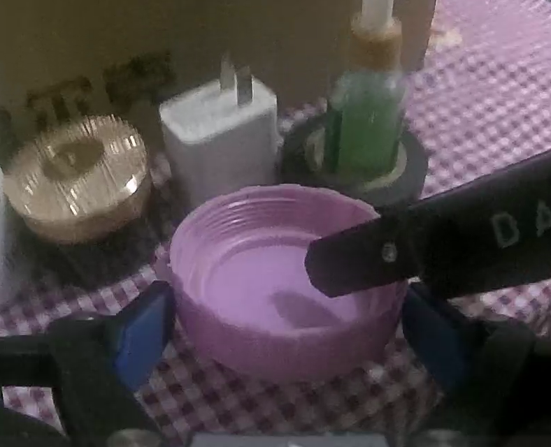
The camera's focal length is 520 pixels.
Out of the gold ribbed jar cap near <77, 174> and the spot at <314, 1>, the one further from the camera is the spot at <314, 1>.
The camera sees the white plug adapter near <221, 140> at a depth of 22.3 centimeters.
From the lens, the spot at <68, 295> is about 23.5 centimeters away.
The z-distance from the camera to the spot at <437, 123> is 31.5 centimeters.
Seen from the camera, the spot at <226, 160> lies at a depth of 23.3 centimeters.
